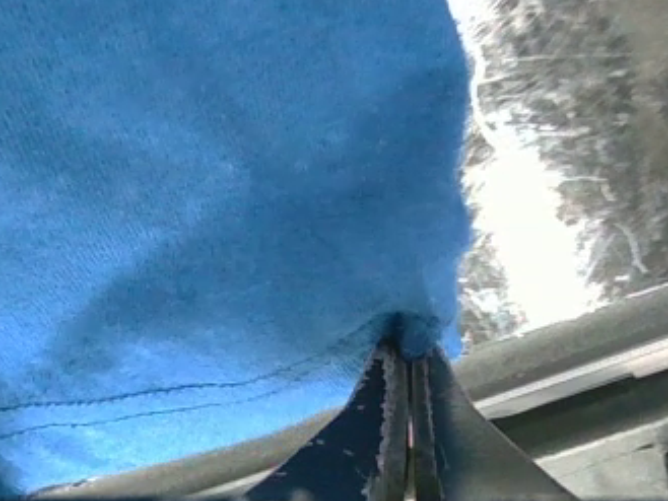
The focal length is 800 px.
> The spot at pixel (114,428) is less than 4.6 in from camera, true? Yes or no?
no
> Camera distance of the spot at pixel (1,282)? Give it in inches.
The spot at pixel (1,282) sits about 5.1 in away.
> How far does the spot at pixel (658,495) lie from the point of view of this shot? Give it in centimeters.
Around 20.0 cm.
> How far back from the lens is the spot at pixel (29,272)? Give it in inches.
Roughly 5.0 in.
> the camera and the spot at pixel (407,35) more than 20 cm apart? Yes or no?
no
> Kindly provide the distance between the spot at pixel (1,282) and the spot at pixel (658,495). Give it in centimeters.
Close to 16.5 cm.
